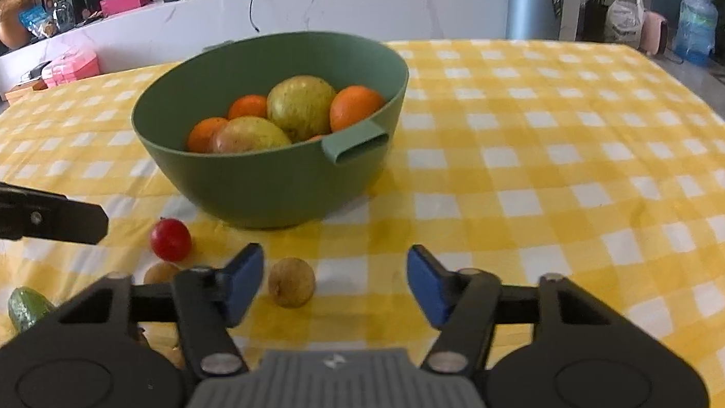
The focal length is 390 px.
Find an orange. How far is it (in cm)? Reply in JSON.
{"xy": [354, 102], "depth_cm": 27.2}
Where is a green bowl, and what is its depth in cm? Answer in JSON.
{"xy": [294, 184], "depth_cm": 20.9}
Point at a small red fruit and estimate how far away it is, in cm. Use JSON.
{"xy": [171, 242], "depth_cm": 22.8}
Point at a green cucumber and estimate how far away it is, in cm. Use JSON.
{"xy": [28, 305], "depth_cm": 16.4}
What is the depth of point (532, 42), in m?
0.515
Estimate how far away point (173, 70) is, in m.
0.301
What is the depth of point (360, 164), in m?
0.225
